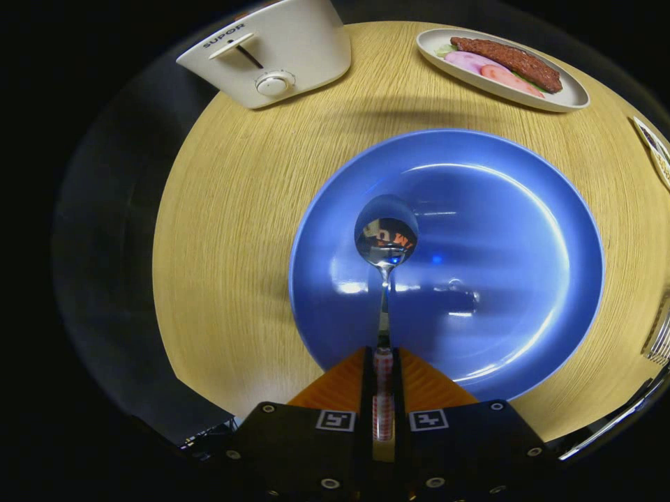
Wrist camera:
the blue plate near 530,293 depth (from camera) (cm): 11
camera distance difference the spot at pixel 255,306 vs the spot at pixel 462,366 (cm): 7
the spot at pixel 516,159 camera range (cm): 10
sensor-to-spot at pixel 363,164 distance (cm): 12
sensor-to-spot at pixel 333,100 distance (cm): 17
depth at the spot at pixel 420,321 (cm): 13
